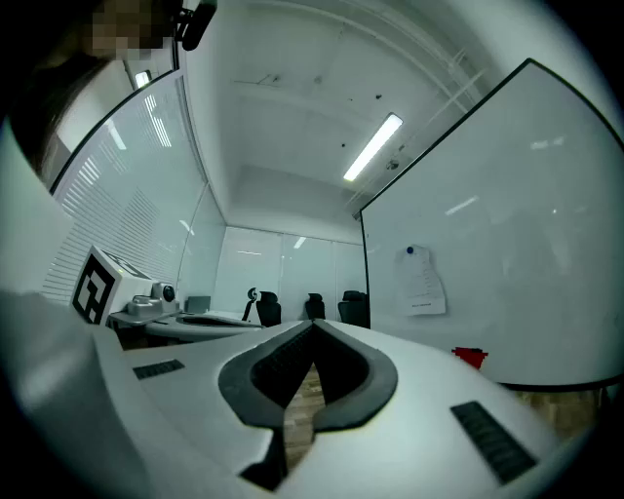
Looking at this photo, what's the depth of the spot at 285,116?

Estimated at 1.879m.

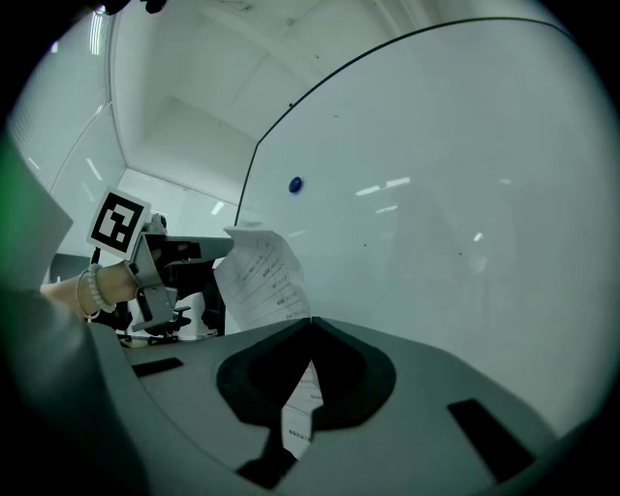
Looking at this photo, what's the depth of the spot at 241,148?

Estimated at 2.392m.

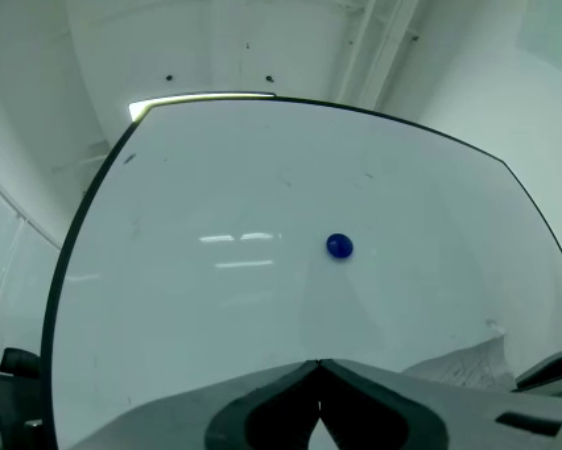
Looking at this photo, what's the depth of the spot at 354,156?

Estimated at 0.322m.

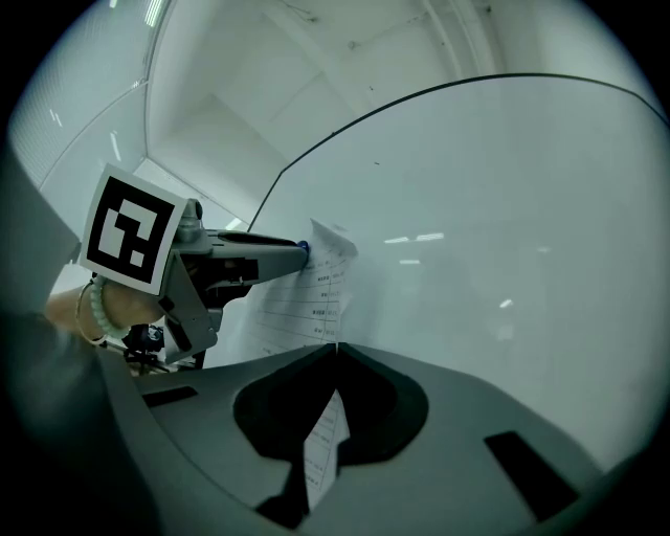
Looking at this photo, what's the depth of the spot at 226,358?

Estimated at 0.226m.

